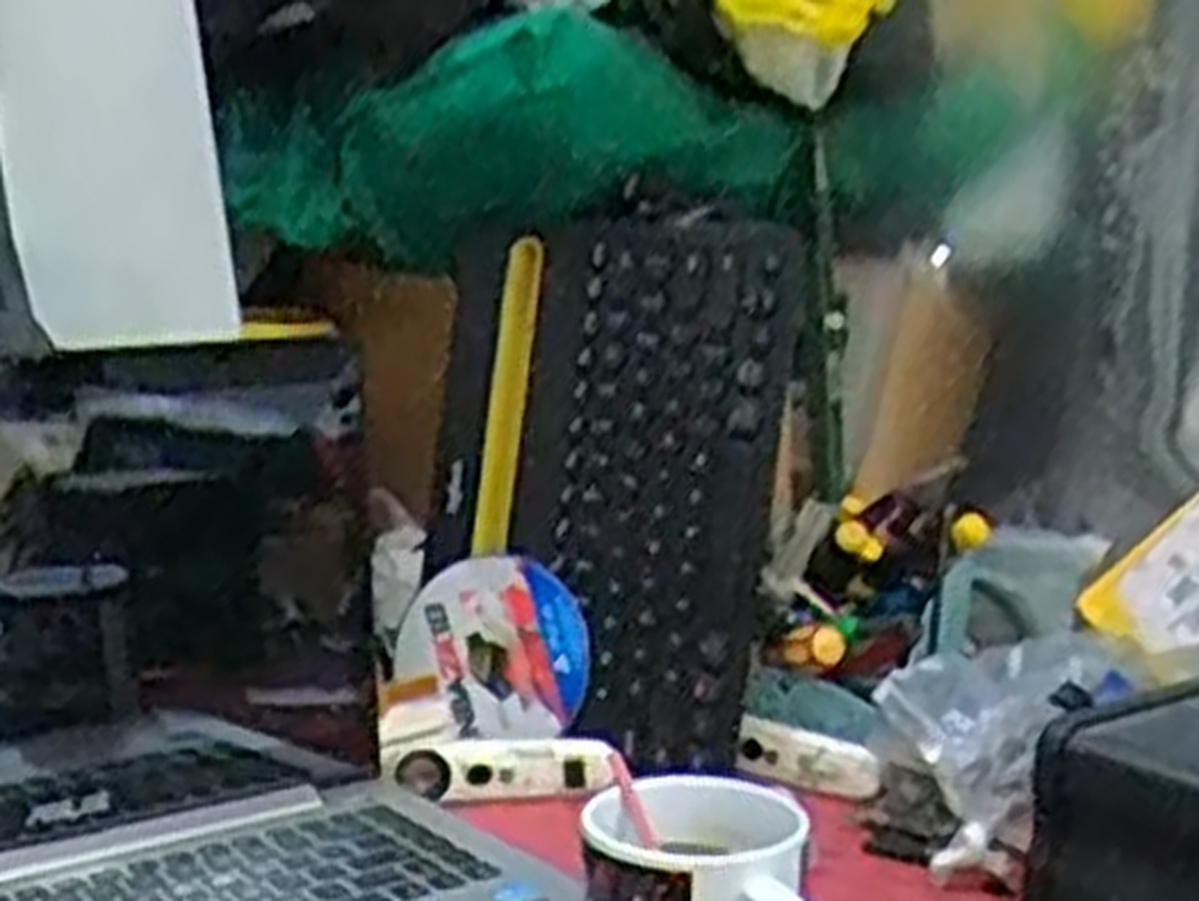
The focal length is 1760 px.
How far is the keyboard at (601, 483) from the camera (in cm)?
96.5
